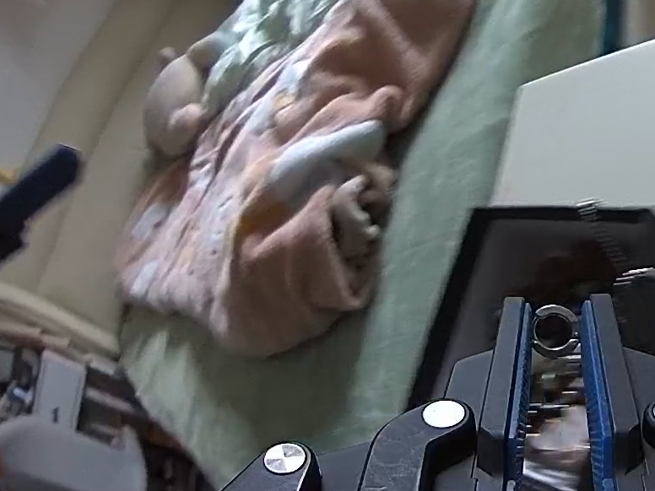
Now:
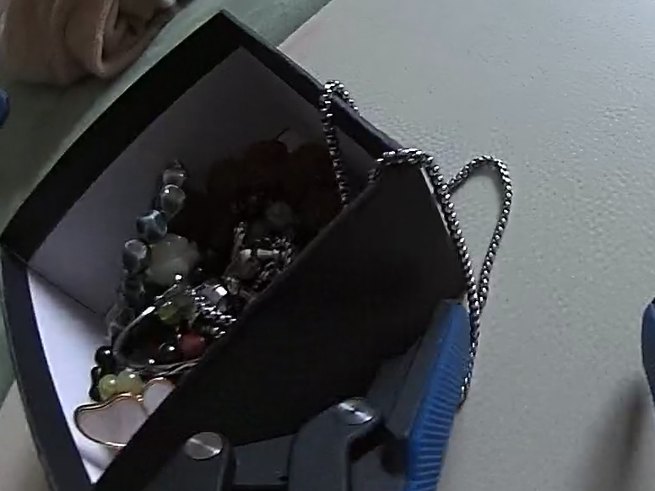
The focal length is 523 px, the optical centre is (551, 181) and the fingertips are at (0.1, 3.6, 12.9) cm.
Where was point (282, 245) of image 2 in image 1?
[609, 296]
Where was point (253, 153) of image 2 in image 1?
[543, 271]
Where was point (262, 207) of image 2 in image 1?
[575, 292]
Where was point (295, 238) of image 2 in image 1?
[609, 292]
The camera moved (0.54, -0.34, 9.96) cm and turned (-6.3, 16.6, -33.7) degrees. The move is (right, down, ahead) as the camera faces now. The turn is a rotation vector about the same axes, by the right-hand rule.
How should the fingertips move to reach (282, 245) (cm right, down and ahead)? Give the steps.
In image 1: (609, 296)
Lens distortion: too large to triangulate
Depth by eye ≈ 13.9 cm
Right of the camera ≈ -7.9 cm
Down from the camera ≈ 1.9 cm
From the fingertips = (right, down, depth) − fingertips = (-7.9, 1.9, 13.9) − (0.1, 3.6, 12.9) = (-8.0, -1.7, 1.0) cm
Is that point where the fingertips would close? no
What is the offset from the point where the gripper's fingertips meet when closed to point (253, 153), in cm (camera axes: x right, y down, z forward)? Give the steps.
In image 1: (543, 271)
Lens distortion: too large to triangulate
Depth by eye ≈ 15.6 cm
Right of the camera ≈ -10.1 cm
Down from the camera ≈ -1.0 cm
From the fingertips = (right, down, depth) − fingertips = (-10.1, -1.0, 15.6) − (0.1, 3.6, 12.9) = (-10.2, -4.6, 2.7) cm
Is that point where the fingertips would close? no
